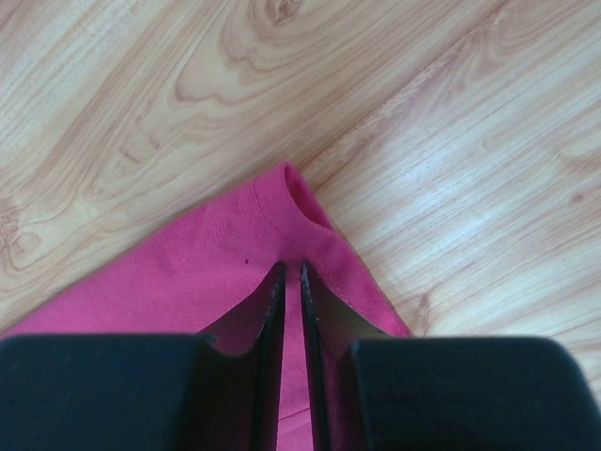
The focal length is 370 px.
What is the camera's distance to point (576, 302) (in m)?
0.143

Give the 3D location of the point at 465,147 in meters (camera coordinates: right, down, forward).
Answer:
(0.060, -0.027, 0.129)

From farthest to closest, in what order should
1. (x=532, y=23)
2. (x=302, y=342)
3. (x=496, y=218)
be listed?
(x=302, y=342)
(x=496, y=218)
(x=532, y=23)

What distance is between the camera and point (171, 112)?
137 millimetres

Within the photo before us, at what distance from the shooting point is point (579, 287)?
140 millimetres

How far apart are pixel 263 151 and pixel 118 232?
74mm

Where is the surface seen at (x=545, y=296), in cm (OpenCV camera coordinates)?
(9.9, 2.9, 14.3)

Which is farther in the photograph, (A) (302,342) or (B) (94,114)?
(A) (302,342)

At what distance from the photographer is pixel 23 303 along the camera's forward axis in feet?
0.575

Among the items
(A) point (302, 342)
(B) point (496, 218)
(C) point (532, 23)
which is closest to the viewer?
(C) point (532, 23)

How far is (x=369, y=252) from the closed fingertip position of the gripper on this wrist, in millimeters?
32

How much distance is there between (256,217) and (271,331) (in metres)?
0.064

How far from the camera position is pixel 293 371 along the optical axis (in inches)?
6.58

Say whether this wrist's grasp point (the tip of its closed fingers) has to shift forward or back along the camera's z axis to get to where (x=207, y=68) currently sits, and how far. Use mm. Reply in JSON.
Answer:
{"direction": "back", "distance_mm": 19}

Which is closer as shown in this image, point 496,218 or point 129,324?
point 496,218

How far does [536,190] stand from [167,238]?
5.63 inches

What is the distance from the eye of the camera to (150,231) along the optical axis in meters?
0.155

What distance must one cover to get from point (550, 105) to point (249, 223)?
113 millimetres

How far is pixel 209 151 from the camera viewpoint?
140 mm

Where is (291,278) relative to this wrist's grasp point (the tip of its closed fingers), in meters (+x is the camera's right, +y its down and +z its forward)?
(-0.001, 0.002, 0.001)

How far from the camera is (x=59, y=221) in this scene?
0.158m

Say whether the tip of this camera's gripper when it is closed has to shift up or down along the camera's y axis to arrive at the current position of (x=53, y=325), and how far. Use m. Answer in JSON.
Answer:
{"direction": "down", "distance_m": 0.029}

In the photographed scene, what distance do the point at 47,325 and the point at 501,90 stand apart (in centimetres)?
21.9

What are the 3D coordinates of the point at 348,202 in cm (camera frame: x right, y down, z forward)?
(2.0, -0.8, 14.0)

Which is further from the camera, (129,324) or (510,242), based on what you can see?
(129,324)

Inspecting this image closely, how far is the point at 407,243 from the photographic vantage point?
0.470ft

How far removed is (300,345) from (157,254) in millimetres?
74
